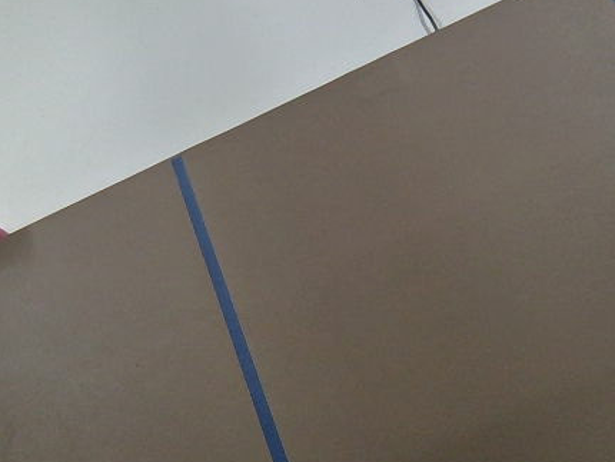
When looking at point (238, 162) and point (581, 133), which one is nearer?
point (581, 133)

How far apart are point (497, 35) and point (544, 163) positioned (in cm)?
13.3

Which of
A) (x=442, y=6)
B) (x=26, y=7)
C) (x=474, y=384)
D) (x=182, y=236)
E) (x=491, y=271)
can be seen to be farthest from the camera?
(x=26, y=7)

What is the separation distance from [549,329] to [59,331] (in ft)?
1.262

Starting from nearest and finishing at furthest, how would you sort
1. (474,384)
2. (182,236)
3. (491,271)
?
(474,384), (491,271), (182,236)

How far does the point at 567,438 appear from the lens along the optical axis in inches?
16.63

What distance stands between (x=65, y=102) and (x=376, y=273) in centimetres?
49.9

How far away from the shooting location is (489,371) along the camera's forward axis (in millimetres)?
453

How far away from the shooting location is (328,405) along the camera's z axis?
47.1 cm

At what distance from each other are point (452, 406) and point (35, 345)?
340 millimetres

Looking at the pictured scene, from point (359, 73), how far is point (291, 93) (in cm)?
16.0

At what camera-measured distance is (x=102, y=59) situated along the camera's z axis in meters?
0.831

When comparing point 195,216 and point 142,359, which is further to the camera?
point 195,216

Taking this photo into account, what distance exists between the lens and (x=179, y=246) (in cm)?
55.9

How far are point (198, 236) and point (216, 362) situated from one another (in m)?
0.111

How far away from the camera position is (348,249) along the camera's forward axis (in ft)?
1.705

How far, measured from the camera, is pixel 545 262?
0.476 m

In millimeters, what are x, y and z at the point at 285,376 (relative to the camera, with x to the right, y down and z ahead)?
(-16, 108, 488)

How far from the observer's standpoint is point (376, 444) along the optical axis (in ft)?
1.481

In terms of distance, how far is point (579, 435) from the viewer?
0.421m

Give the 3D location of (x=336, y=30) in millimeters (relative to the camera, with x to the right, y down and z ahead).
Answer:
(33, -224, 754)

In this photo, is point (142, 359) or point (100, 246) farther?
point (100, 246)

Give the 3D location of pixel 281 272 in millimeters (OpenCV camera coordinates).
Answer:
(-21, 33, 526)
